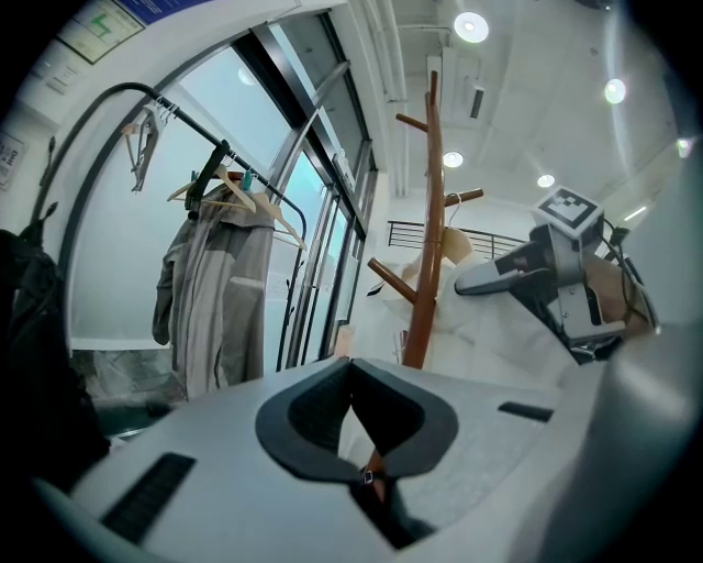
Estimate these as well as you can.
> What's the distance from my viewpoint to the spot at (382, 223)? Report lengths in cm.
394.3 cm
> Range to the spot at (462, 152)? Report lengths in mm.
3267 mm
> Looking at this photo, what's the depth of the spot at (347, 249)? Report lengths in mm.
2600 mm
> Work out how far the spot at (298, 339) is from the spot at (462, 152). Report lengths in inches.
220.7 in
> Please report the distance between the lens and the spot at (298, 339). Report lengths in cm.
170.2 cm
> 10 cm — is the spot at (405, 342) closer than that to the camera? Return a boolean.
False
